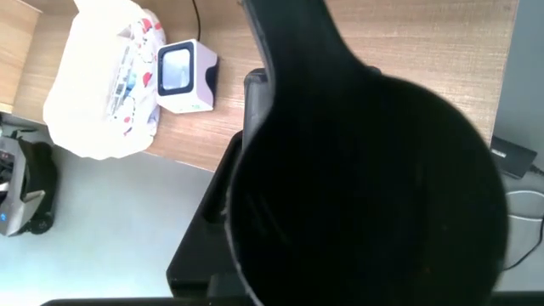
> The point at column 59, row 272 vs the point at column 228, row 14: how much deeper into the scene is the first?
Around 1.1 m, I think.
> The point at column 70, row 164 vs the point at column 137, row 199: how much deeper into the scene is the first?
Around 0.3 m, I think.
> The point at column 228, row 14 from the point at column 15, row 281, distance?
They're about 2.2 m apart.
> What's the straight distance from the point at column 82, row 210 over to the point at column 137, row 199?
Best guess: 0.4 m.
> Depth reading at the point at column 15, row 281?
Roughly 1.7 m.
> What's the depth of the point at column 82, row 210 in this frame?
Close to 1.6 m.
